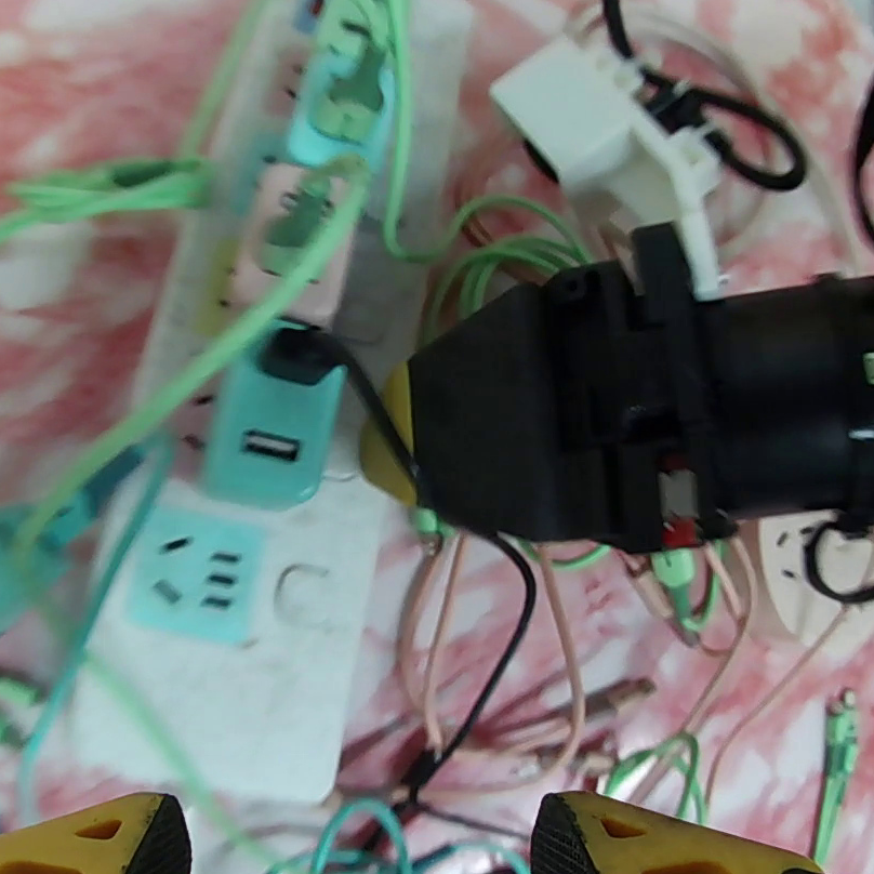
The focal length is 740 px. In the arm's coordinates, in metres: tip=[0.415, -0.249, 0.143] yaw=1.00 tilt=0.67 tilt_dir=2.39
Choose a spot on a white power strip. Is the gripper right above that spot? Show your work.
White power strip: pixel (254, 709)
Where the gripper would land: (261, 703)
Error right in the picture ≈ -0.002 m
Error up in the picture ≈ -0.001 m
Picture right, in the arm's axes = (cos(yaw), sin(yaw)) = (cos(1.00), sin(1.00)) = (0.540, 0.841)
Picture up, in the arm's axes = (-sin(yaw), cos(yaw)) = (-0.841, 0.540)
Move = error right · picture right + error up · picture up = -0.002 · (0.540, 0.841) + (-0.001) · (-0.841, 0.540) = (0.000, -0.002) m
Goal = tip + move = (0.415, -0.249) + (0.000, -0.002) = (0.415, -0.251) m
Length of the move = √(0.000² + (-0.002)²) = 0.002 m
Lined up (within 0.02 m)? 0.002 < 0.02, so yes
